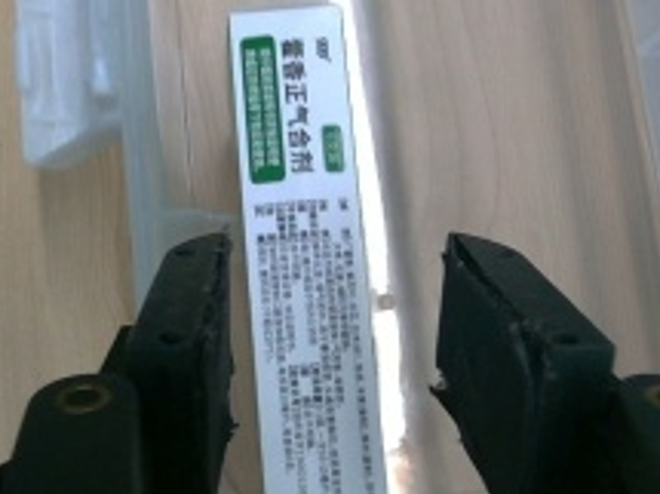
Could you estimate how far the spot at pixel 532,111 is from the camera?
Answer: Around 0.267 m
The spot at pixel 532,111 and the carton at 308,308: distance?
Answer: Around 0.158 m
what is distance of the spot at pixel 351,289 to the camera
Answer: Around 0.152 m
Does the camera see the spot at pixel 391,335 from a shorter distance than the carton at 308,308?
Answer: No
